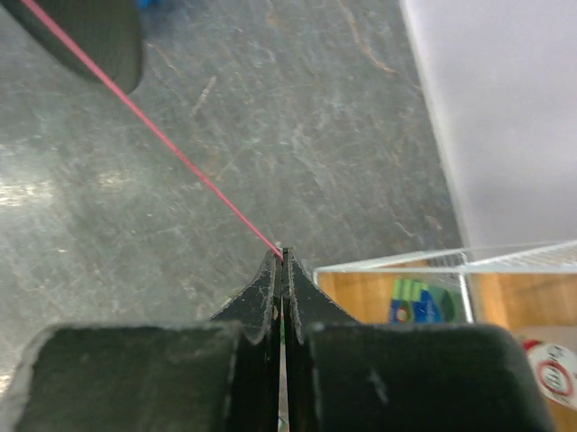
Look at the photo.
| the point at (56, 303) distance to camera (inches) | 14.4 |
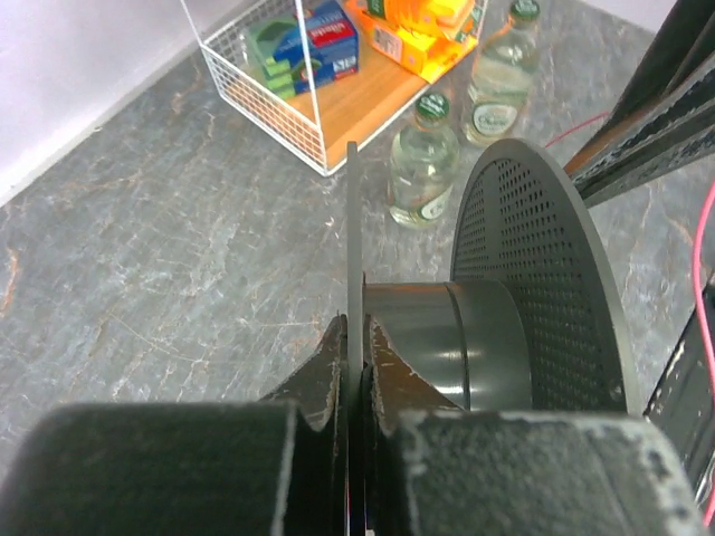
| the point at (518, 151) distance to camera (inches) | 6.4 |
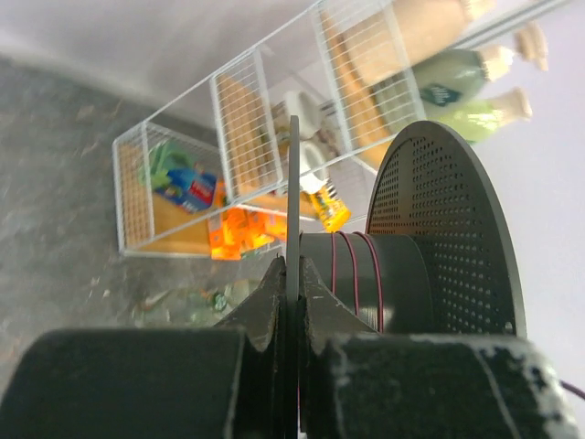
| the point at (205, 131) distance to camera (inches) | 32.7 |
